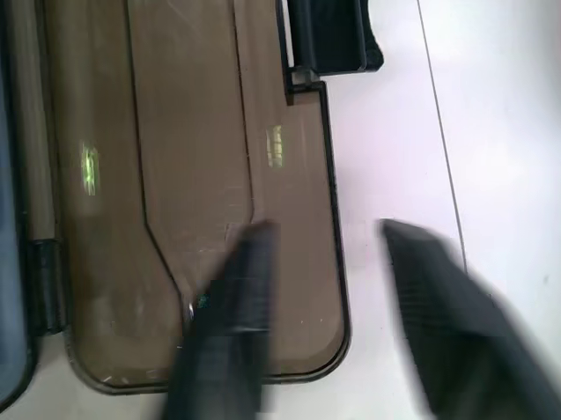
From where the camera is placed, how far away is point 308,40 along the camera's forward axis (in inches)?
5.15

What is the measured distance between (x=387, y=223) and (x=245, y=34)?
9.1 cm

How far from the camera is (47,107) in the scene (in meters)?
0.128

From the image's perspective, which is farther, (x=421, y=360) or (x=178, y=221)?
(x=178, y=221)

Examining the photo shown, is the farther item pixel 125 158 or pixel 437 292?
pixel 125 158

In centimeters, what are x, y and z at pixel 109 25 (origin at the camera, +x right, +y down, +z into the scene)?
(-6.7, -7.2, 13.4)

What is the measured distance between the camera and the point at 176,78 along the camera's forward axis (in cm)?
13.2

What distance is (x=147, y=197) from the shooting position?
129mm

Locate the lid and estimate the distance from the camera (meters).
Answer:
[175,174], 0.129 meters

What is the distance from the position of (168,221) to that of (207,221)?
0.014m

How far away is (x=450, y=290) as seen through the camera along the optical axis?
6.6cm

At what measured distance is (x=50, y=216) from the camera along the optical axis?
0.400 ft

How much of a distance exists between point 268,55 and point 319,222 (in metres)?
0.066

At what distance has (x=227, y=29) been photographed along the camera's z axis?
13.2cm

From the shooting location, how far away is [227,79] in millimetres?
130

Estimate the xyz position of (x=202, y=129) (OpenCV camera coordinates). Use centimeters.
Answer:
(-2.9, -3.0, 13.0)
